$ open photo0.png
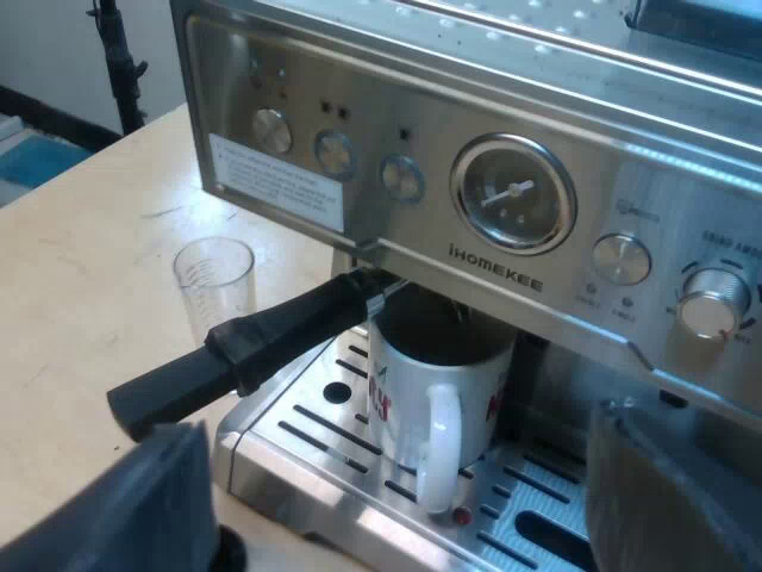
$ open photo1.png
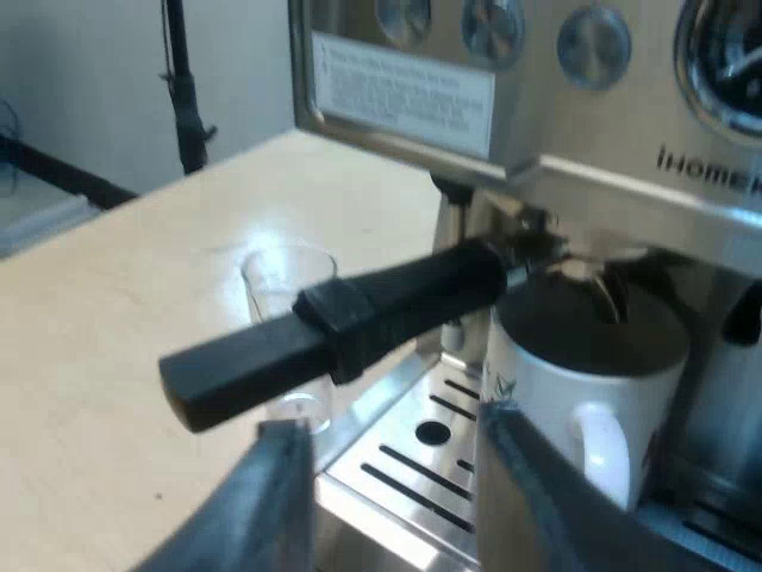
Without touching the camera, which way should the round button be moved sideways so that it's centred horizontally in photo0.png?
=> left
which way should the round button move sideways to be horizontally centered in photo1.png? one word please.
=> left
